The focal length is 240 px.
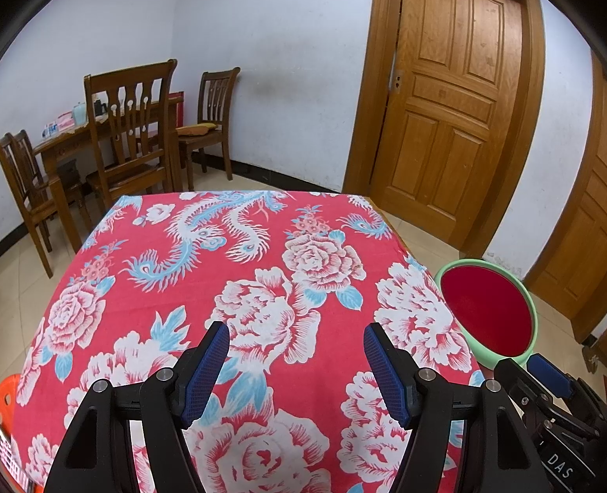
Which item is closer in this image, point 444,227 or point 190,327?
point 190,327

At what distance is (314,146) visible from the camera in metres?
1.497

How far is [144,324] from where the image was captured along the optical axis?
0.214m

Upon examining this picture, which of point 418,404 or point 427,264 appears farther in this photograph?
point 427,264

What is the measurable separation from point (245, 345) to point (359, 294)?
15.1cm

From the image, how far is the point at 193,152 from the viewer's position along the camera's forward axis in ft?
6.765

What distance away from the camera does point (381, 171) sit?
5.164 feet

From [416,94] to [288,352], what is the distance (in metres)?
1.615

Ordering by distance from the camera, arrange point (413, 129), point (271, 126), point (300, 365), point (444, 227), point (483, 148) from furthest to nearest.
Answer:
point (271, 126) > point (444, 227) > point (413, 129) > point (483, 148) > point (300, 365)

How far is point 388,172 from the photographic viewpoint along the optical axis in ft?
5.091

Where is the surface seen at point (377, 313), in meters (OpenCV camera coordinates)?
(0.087, 0.078, 0.269)

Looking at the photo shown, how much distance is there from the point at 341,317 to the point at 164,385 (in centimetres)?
22.1

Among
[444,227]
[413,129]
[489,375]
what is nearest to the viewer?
[489,375]

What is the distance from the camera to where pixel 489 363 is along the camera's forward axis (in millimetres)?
240

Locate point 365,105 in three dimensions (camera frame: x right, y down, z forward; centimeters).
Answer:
(35.0, -80.1, 117.6)

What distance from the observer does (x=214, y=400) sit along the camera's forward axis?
0.168 metres

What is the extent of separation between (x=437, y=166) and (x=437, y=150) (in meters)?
0.106

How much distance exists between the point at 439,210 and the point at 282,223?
1424mm

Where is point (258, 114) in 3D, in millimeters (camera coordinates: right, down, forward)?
(-320, -976, 1568)

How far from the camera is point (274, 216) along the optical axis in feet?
1.361

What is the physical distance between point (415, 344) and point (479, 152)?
1451 millimetres

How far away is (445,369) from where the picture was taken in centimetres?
20.9
